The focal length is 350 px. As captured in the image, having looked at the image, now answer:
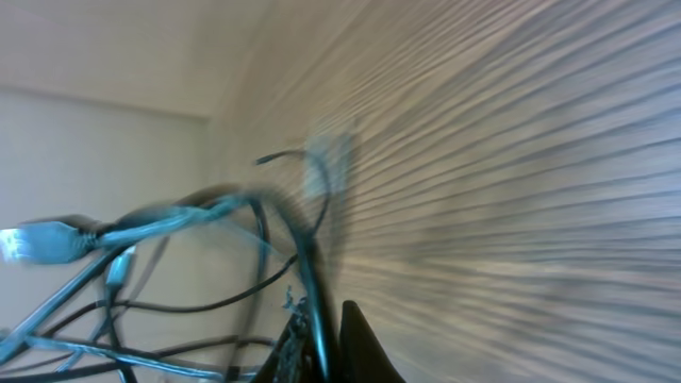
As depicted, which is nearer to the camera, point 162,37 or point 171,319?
point 162,37

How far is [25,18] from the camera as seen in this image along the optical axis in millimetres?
563

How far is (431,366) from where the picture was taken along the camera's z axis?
8.62 inches

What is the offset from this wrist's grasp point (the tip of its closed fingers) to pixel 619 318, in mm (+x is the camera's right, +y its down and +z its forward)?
(111, 16, 39)

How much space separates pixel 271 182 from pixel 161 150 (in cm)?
66.5

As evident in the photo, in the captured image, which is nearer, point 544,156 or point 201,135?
point 544,156

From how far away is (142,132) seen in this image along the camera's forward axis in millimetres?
977

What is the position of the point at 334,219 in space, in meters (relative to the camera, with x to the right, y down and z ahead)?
(-0.003, 0.029, 0.332)

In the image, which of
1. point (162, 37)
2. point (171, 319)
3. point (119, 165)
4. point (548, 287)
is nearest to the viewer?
point (548, 287)

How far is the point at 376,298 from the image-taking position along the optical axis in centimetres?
27.3

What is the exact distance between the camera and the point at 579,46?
149mm

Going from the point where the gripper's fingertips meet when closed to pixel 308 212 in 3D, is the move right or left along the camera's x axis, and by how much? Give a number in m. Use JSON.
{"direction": "left", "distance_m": 0.033}

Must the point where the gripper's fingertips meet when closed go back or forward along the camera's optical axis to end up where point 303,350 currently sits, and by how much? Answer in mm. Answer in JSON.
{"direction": "back", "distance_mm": 30}

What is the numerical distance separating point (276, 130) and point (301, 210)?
14.5 centimetres

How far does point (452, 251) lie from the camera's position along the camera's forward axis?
20.7cm

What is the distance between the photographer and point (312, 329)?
0.073 meters

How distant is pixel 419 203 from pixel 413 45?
0.111 meters

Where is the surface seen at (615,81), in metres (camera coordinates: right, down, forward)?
(0.111, -0.044, 0.137)

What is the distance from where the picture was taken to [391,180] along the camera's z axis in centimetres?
26.0

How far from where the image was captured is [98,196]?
90.5cm

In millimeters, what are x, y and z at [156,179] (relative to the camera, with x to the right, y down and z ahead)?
(-518, -30, 983)

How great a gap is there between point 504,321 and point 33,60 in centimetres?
92.9

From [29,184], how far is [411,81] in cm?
100.4

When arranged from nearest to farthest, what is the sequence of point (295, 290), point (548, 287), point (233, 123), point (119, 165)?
point (548, 287), point (295, 290), point (233, 123), point (119, 165)

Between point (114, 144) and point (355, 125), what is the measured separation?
2.938 ft

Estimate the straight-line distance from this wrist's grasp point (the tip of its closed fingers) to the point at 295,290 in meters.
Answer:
0.330
